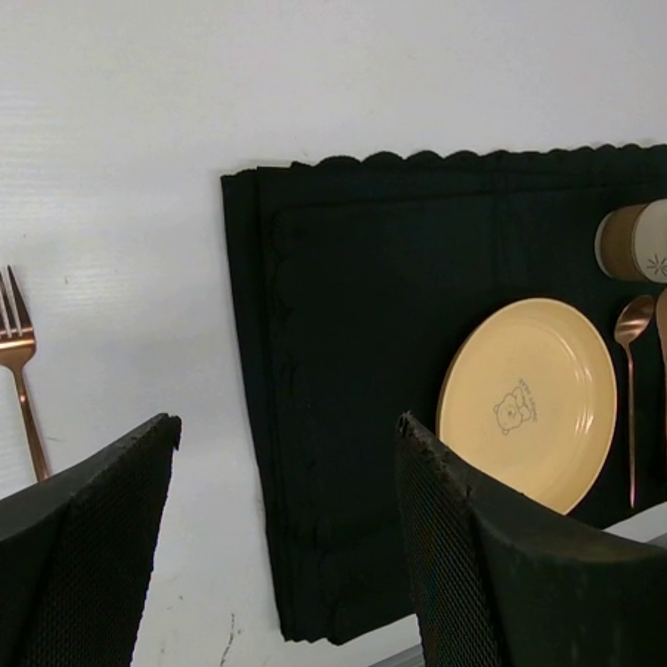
Checking: how far is the fork near (11, 338) from my camera right now? Answer in a sentence.
Answer: The range from the camera to the fork near (11, 338) is 34.2 cm.
What's the approach-axis offset to the plate near (529, 390) from the fingertips? Answer in a sentence.
Answer: Depth-wise, along the approach, the plate near (529, 390) lies in front of the fingers by 22.4 cm.
State the lateral offset of the fork near (11, 338) with respect to the gripper tips. Answer in a sentence.
Answer: The side-to-side move that centers the gripper on the fork near (11, 338) is 16.9 cm to the left.
Figure out whether the plate near (529, 390) lies left or right of the hand. Answer in a sentence.
Answer: To bring the tool in line with the plate near (529, 390), nudge it right.
